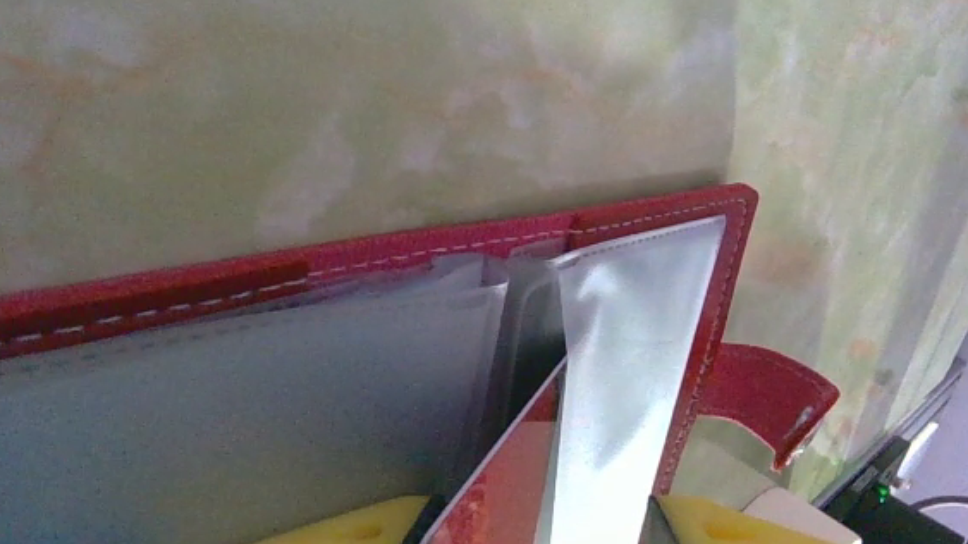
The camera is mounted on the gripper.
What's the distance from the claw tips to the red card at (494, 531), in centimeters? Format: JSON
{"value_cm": 1}
